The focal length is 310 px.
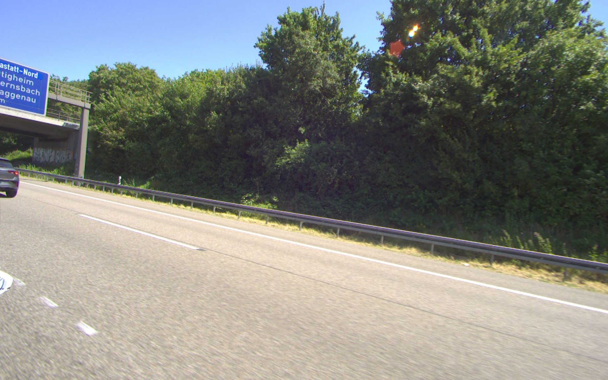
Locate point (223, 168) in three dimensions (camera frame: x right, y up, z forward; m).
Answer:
(-6.68, 2.32, 25.34)

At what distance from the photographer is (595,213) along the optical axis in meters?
12.4

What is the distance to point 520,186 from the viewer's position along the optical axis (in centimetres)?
1506

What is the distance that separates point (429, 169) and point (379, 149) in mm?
3007

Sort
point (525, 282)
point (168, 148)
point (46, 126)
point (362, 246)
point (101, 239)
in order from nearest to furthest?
point (101, 239), point (525, 282), point (362, 246), point (168, 148), point (46, 126)

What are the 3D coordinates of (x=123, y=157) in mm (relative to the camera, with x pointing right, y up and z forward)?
(-18059, 3894, 31116)

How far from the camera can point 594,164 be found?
12636mm

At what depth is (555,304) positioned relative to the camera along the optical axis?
6.64 m

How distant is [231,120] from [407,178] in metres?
13.1

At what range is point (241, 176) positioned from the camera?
75.6ft

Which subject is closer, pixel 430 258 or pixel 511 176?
pixel 430 258

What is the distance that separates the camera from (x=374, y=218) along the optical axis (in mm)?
16290

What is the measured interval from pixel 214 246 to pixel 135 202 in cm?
1320

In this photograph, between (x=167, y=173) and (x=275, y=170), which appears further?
(x=167, y=173)

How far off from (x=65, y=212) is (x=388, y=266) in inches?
425

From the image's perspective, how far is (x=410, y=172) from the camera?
54.7 feet

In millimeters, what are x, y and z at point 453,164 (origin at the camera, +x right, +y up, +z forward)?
(7263, 1584, 15338)

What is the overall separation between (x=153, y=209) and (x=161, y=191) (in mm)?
9333

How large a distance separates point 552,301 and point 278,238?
765cm

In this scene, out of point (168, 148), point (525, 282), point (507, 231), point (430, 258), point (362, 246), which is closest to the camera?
point (525, 282)

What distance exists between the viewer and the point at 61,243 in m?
6.28

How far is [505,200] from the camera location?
1469cm

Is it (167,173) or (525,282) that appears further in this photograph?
(167,173)
